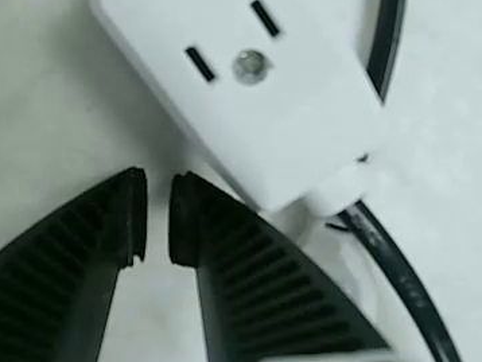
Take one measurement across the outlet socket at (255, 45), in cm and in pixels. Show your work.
Physical size ≈ 3.2 cm
Edges: (164, 105), (314, 7)
Size in pixels = sqrt((314 - 164)^2 + (105 - 7)^2) = 179 px
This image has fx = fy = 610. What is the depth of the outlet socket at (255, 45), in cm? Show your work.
Depth = focal length * physical size / size in pixels = 610 * 3.2 / 179 = 10.9 cm
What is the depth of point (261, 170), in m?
0.114
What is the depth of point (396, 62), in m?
0.126
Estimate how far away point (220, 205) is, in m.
0.122
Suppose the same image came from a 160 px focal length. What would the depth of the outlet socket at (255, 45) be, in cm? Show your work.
Depth = focal length * physical size / size in pixels = 160 * 3.2 / 179 = 2.9 cm
